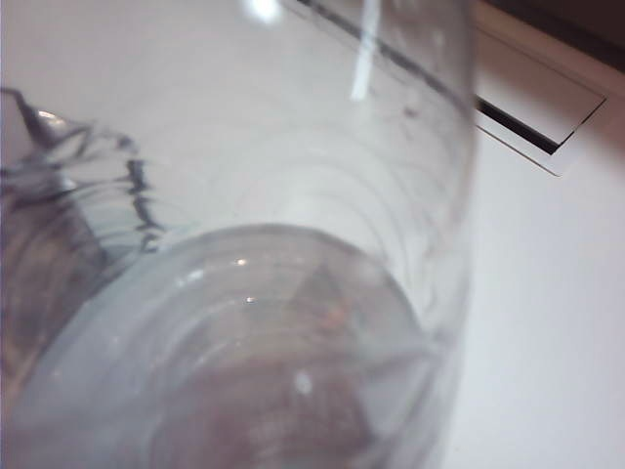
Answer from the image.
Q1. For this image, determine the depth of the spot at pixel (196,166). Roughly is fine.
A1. 28 centimetres

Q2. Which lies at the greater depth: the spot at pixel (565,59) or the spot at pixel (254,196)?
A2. The spot at pixel (565,59)

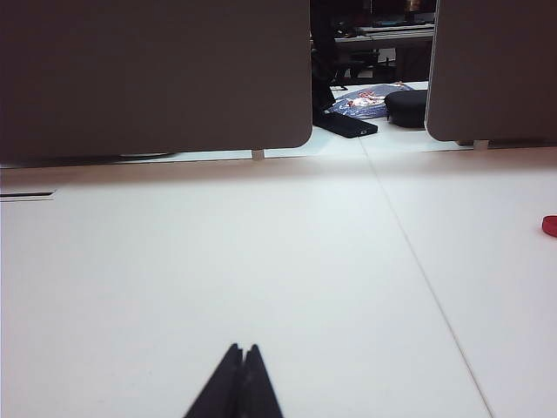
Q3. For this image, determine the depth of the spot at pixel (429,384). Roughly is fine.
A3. 28 centimetres

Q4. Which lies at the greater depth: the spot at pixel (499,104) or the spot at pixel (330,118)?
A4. The spot at pixel (330,118)

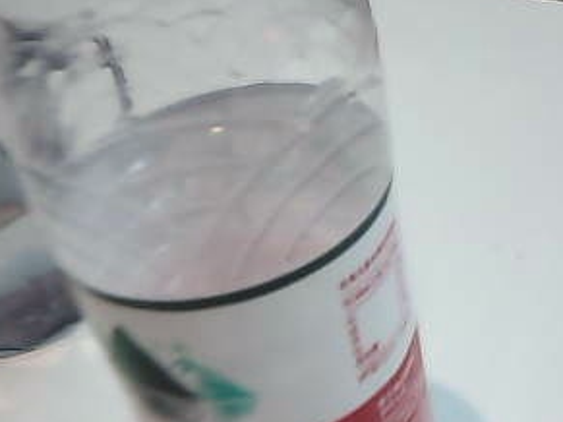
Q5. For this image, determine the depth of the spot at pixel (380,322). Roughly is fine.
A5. 15 centimetres

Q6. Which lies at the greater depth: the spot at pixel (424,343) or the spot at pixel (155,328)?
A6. The spot at pixel (424,343)

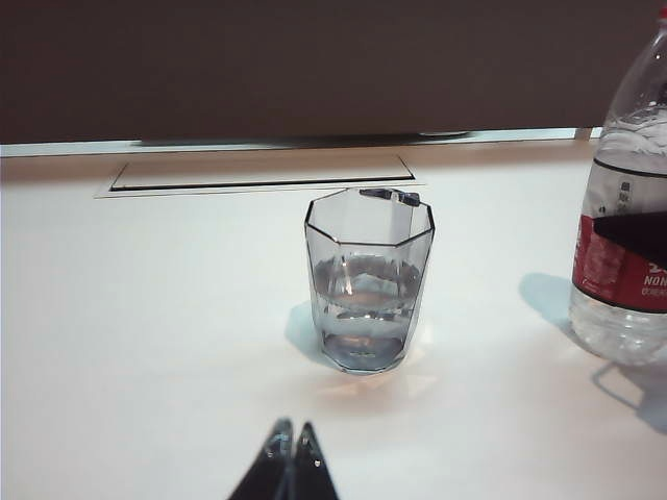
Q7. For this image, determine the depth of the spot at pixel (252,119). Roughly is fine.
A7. 66 centimetres

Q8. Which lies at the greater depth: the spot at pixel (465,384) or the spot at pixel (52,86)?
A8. The spot at pixel (52,86)

